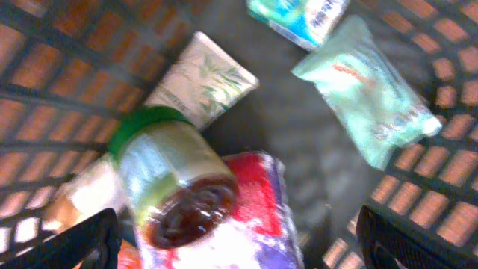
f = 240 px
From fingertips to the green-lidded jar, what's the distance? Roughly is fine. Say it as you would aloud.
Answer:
Five centimetres.
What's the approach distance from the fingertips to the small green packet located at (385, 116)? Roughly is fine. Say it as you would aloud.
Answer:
Eleven centimetres.
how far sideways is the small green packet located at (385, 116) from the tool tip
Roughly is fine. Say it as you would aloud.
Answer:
Right twelve centimetres.
